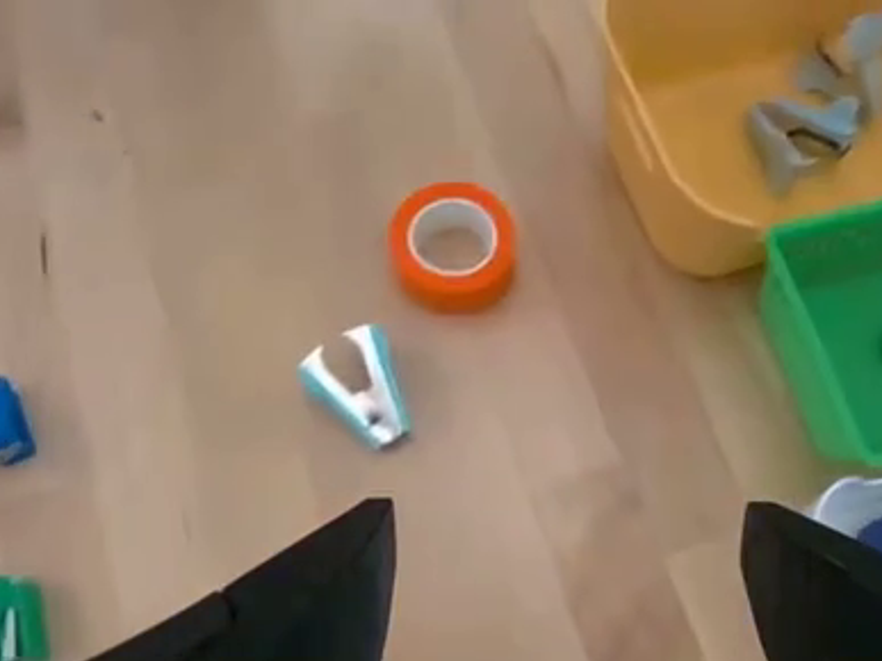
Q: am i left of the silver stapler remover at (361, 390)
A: no
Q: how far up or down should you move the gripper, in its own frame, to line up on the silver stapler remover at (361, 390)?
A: 62 millimeters down
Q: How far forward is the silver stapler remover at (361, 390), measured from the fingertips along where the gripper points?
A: 241 millimeters
